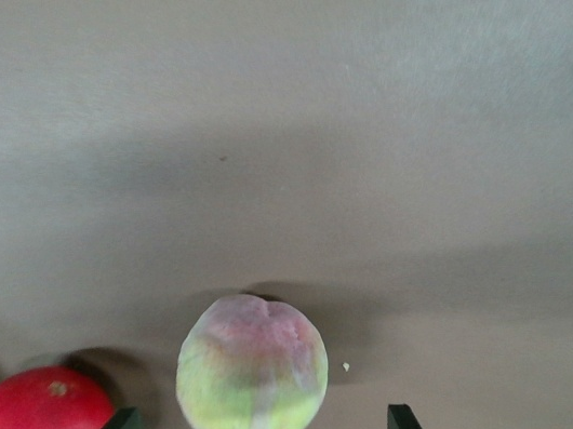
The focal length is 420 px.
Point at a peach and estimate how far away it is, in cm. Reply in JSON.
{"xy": [252, 367], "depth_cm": 18.7}
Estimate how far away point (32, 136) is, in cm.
22.4
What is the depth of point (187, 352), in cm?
20.2
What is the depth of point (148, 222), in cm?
23.5
